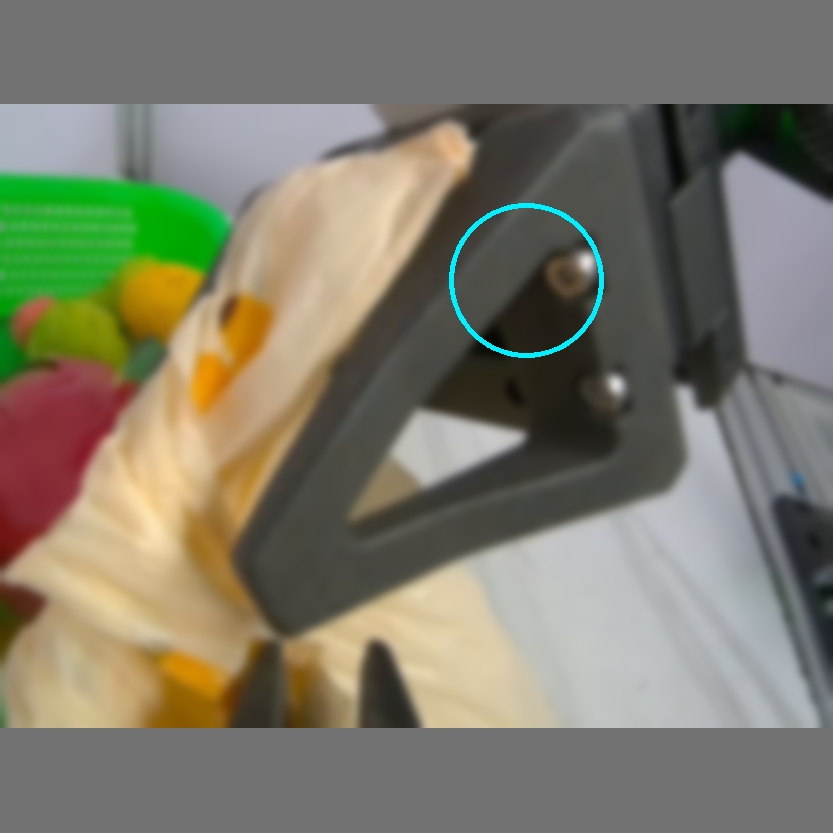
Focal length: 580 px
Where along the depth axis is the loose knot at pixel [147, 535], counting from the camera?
Maybe 83 mm.
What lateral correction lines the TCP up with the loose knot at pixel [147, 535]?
26 mm to the left to line up with the loose knot at pixel [147, 535].
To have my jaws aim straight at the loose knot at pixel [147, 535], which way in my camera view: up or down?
It's up.
